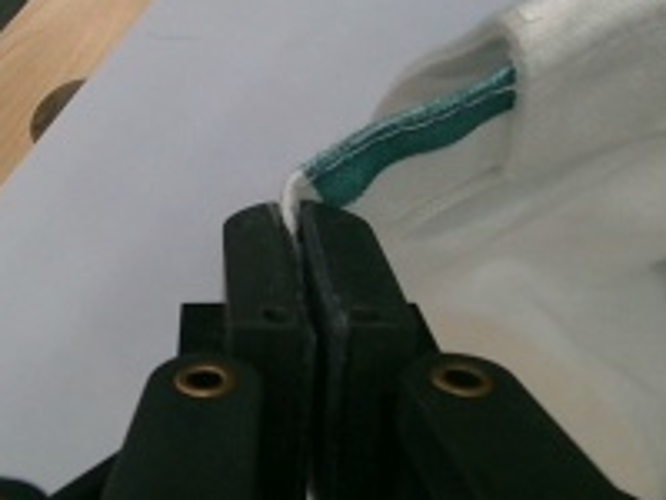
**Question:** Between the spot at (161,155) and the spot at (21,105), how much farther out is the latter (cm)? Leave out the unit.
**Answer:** 4.8

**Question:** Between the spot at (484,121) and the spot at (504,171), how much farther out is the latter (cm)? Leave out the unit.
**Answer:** 2.5

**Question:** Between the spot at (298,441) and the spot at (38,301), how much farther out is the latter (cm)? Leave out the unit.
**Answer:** 20.6

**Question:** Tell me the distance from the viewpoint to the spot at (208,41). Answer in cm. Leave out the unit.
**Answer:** 34.1

